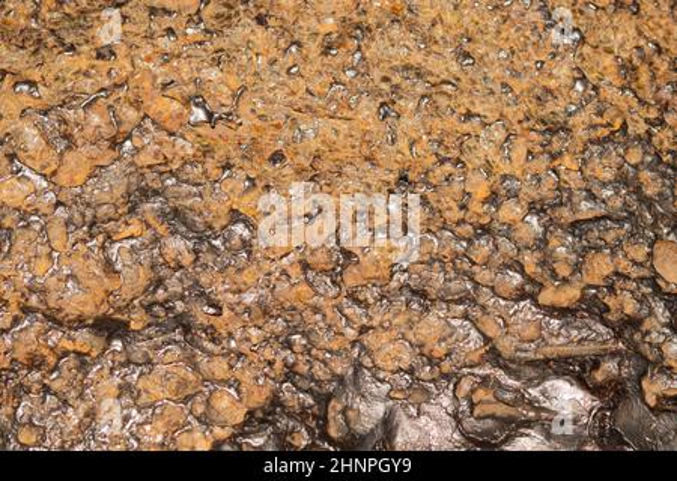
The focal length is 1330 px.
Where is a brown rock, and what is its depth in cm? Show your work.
Location: (167, 384)
Edge pixels: (137, 390), (199, 378)
Size in the image = sqrt((199 - 137)^2 + (390 - 378)^2) = 63 px
Actual size: about 4.0 cm
Distance = focal length * actual size / size in the image = 1330 * 4.0 / 63 = 84.4 cm
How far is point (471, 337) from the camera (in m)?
0.856
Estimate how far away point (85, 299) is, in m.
0.860
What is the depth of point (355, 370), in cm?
85.5
